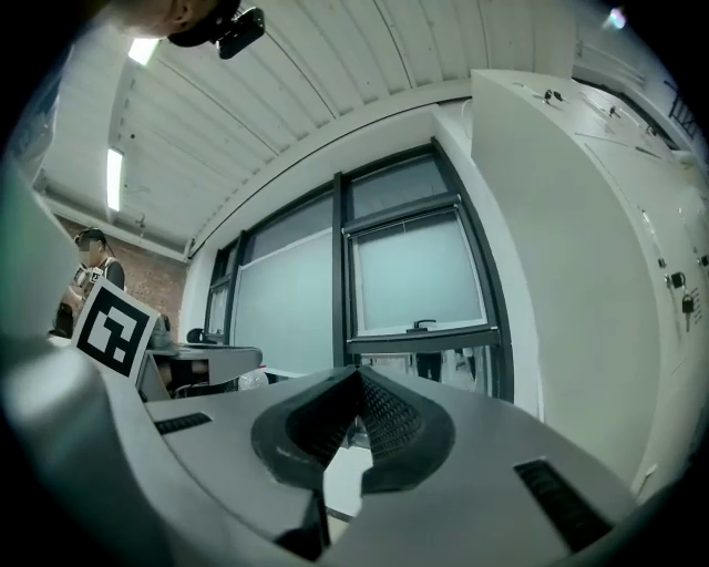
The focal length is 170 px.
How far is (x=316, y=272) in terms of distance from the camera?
1.321 meters

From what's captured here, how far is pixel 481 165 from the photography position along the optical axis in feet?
1.736

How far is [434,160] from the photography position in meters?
1.147

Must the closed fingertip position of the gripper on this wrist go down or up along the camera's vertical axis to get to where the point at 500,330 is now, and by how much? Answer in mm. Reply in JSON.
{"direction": "down", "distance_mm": 171}

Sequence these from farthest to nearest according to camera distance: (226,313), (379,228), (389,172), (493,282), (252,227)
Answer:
(252,227), (226,313), (389,172), (379,228), (493,282)

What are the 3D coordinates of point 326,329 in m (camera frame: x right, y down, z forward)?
(-0.220, 0.324, 1.151)

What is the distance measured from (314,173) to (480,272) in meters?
1.614

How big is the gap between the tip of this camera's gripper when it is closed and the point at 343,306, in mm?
945

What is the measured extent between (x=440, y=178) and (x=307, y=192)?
1.307 m

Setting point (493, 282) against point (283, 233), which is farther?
point (283, 233)

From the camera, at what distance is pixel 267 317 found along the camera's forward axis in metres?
1.483

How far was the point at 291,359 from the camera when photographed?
1232mm

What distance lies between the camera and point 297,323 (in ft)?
4.227

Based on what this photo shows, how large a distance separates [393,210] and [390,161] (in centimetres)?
65.2

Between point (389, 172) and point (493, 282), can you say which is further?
point (389, 172)

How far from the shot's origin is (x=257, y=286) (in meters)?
1.681

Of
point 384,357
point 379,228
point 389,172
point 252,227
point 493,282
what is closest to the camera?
point 493,282

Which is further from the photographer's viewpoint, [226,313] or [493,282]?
[226,313]

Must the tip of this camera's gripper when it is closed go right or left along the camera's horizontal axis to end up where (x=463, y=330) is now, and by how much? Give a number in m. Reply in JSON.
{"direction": "right", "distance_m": 0.540}

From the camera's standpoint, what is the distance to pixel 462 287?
85.4cm

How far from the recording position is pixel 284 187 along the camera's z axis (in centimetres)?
154.7

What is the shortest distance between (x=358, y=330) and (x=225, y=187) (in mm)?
2357

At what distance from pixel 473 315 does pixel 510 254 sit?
1.307 feet

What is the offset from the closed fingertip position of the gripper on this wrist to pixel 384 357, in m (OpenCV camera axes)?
(0.182, 0.411, 0.892)

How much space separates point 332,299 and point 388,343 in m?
0.442

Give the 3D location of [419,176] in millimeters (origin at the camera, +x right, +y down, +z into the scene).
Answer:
(505, -875, 1179)

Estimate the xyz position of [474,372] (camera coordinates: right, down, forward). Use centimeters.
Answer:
(67.9, 51.4, 78.3)
